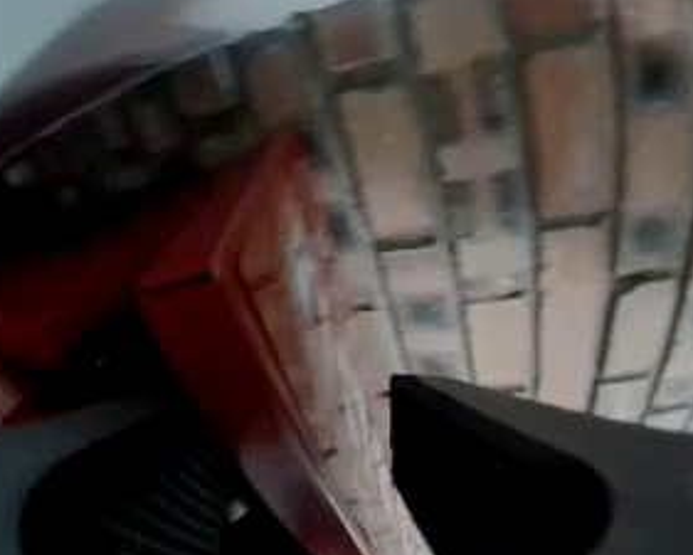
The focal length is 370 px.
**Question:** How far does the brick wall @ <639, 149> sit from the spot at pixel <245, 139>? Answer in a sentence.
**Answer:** The real-world distance between the spot at pixel <245, 139> and the brick wall @ <639, 149> is approximately 10.9 inches.

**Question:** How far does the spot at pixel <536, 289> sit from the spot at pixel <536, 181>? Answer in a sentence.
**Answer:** The real-world distance between the spot at pixel <536, 181> and the spot at pixel <536, 289> is approximately 3.6 inches.

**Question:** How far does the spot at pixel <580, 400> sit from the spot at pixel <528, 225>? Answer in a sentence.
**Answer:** The real-world distance between the spot at pixel <528, 225> and the spot at pixel <580, 400> is approximately 8.7 inches.

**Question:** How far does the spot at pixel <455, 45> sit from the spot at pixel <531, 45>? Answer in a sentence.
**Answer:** The real-world distance between the spot at pixel <531, 45> and the spot at pixel <455, 45> is approximately 1.8 inches.

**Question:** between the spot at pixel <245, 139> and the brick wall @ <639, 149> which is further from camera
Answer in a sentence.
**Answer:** In terms of distance to the camera, between the spot at pixel <245, 139> and the brick wall @ <639, 149> the larger belongs to the spot at pixel <245, 139>.

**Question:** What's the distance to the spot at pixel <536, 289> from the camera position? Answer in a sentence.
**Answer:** As far as I can tell, the spot at pixel <536, 289> is 11.1 inches from the camera.

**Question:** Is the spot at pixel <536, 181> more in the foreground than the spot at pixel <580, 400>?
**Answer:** yep

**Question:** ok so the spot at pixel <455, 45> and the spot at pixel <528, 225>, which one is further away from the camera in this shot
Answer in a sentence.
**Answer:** Looking at the spot at pixel <455, 45> and the spot at pixel <528, 225>, the one further back is the spot at pixel <528, 225>.

